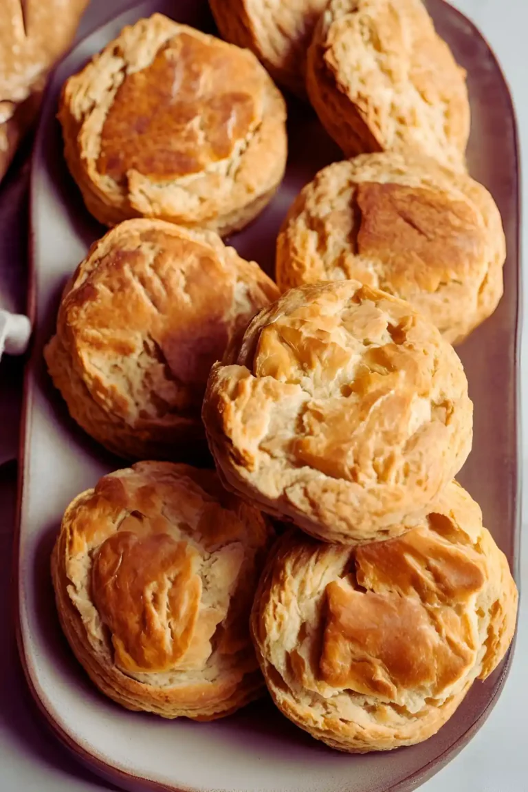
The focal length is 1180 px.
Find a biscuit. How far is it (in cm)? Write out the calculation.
Pixel: (384, 627)
Opposite edges: (270, 691), (505, 560)
Apparent size = sqrt((505 - 270)**2 + (691 - 560)**2) = 269 px
True size ~ 7.0 cm
Depth = focal length * true size / apparent size = 1180 * 7.0 / 269 = 30.7 cm
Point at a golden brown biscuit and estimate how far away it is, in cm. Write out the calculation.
Pixel: (339, 413)
Opposite edges: (212, 376), (468, 449)
Apparent size = sqrt((468 - 212)**2 + (449 - 376)**2) = 266 px
True size ~ 6.4 cm
Depth = focal length * true size / apparent size = 1180 * 6.4 / 266 = 28.4 cm
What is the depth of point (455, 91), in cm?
36.8
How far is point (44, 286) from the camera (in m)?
0.36
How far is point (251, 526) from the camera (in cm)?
33.2
